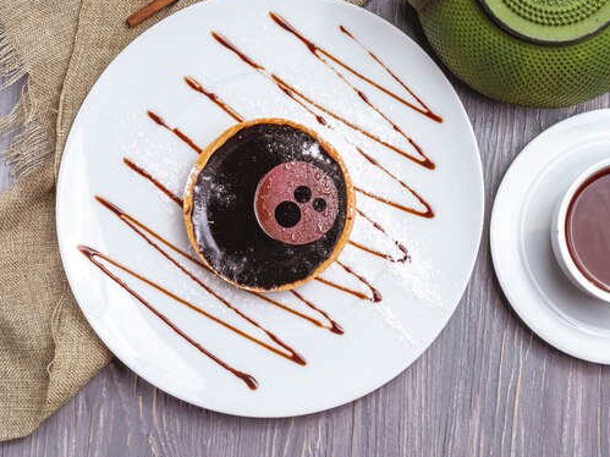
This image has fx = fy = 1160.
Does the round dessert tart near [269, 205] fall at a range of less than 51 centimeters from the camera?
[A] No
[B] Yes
[A]
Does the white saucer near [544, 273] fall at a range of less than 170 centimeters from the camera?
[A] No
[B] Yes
[B]
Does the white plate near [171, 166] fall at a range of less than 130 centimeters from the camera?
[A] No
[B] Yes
[B]
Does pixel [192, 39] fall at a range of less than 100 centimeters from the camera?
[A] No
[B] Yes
[B]
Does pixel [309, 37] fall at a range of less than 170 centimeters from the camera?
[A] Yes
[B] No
[A]
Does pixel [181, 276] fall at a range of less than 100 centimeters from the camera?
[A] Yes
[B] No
[A]
